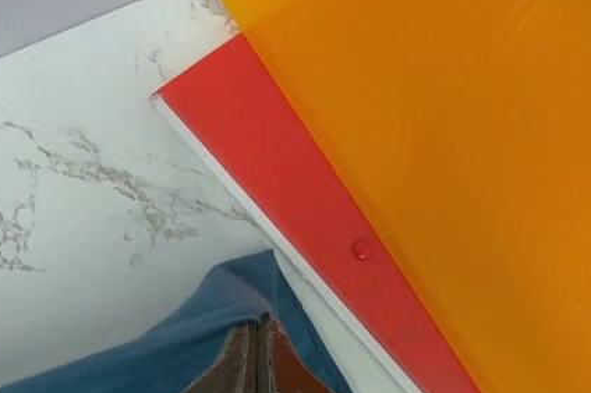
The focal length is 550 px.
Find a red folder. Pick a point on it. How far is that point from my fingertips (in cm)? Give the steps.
Where the fingertips would meet: pixel (259, 331), depth ≈ 14.9 cm
Red folder: pixel (227, 99), depth ≈ 24.4 cm
Ahead = object depth − fingertip depth = 24.4 − 14.9 = 9.5 cm
Right of the fingertips ≈ -1.5 cm
Down from the fingertips ≈ -9.0 cm
Total distance = √(ahead² + right² + down²) = √(9.5² + (-1.5)² + (-9.0)²) = 13.2 cm
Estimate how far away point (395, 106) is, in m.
0.240
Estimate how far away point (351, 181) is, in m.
0.233
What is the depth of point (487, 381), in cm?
21.2
